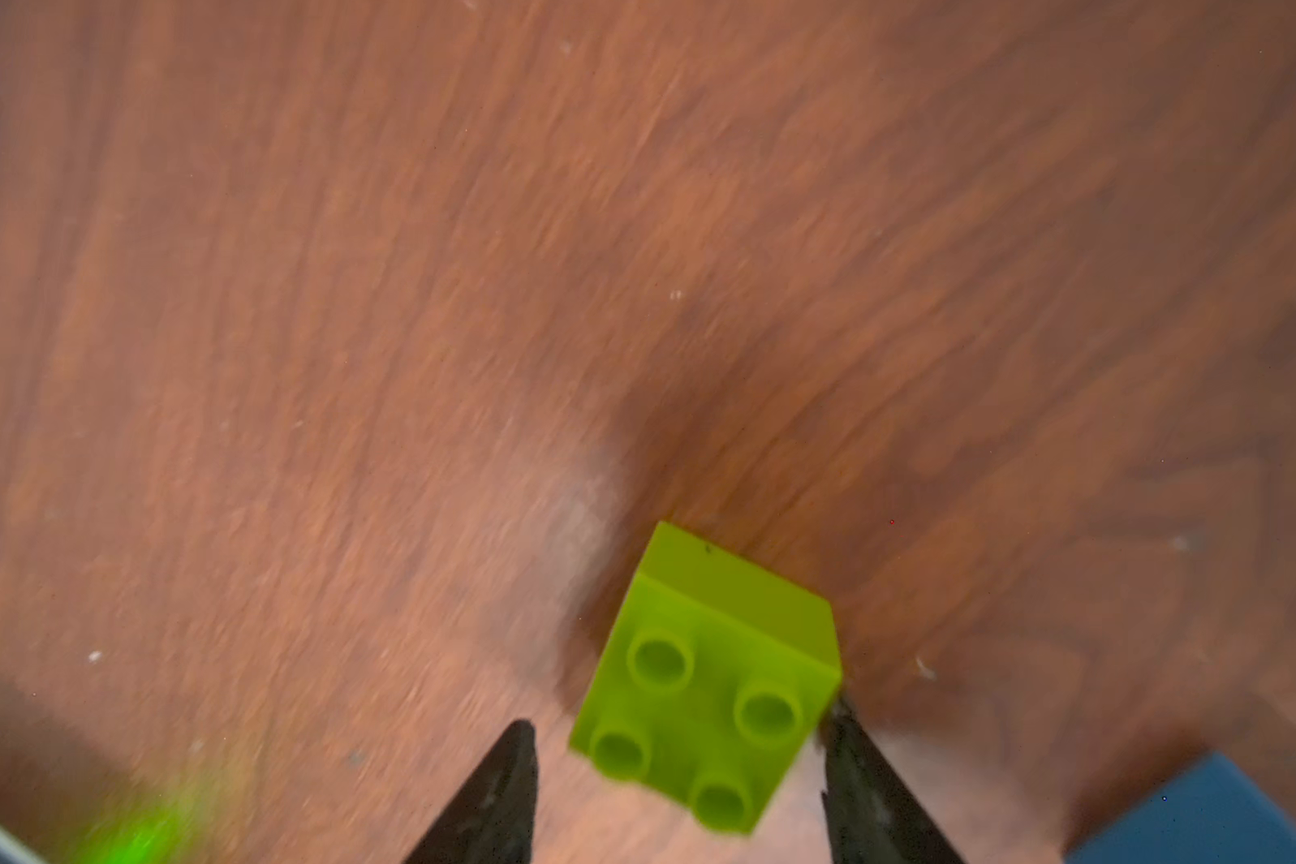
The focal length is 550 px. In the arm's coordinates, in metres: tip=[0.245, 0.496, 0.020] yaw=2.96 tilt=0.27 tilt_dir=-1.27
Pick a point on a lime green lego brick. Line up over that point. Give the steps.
Lime green lego brick: pixel (721, 665)
Where the gripper would land: (698, 755)
Offset right in the picture: about 0.005 m
Offset up in the picture: about 0.026 m
Picture right, in the arm's axes = (cos(yaw), sin(yaw)) = (cos(2.96), sin(2.96)) = (-0.984, 0.181)
Picture up, in the arm's axes = (-sin(yaw), cos(yaw)) = (-0.181, -0.984)
Move = offset right * picture right + offset up * picture up = 0.005 * (-0.984, 0.181) + 0.026 * (-0.181, -0.984) = (-0.010, -0.025) m
Goal = tip + move = (0.245, 0.496) + (-0.010, -0.025) = (0.235, 0.471) m
Distance to move = sqrt((-0.010)^2 + (-0.025)^2) = 0.027 m
Lined up already (within 0.02 m)? 0.027 >= 0.02, so no
